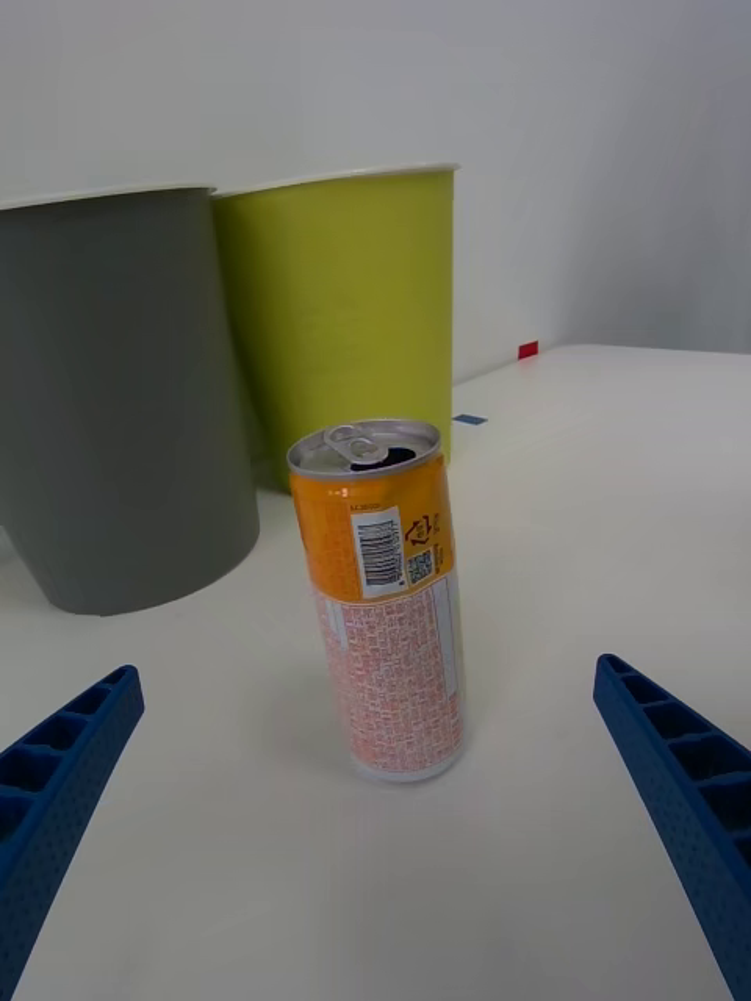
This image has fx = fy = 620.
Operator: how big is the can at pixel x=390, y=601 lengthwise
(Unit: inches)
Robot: 5.4 inches
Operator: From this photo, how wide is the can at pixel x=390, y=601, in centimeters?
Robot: 4.9 centimeters
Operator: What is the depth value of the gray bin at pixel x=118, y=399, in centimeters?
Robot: 32.8 centimeters
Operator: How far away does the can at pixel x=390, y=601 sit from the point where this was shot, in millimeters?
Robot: 200 millimeters
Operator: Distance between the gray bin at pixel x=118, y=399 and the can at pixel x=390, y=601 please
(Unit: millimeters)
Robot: 210 millimeters
